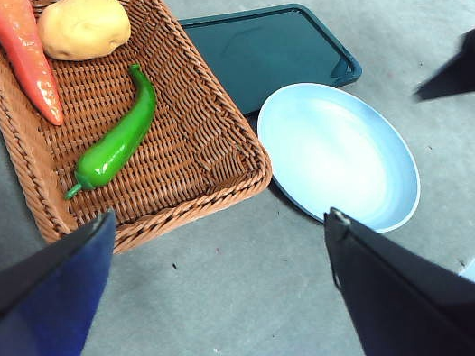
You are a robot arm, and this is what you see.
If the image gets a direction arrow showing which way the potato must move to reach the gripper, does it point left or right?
right
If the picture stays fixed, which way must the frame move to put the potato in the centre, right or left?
left
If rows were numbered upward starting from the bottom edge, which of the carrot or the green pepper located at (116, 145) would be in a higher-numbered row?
the carrot
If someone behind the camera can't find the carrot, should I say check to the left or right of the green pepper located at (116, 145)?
left
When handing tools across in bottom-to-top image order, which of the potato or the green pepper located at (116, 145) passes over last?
the potato
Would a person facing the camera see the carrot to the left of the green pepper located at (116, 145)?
no
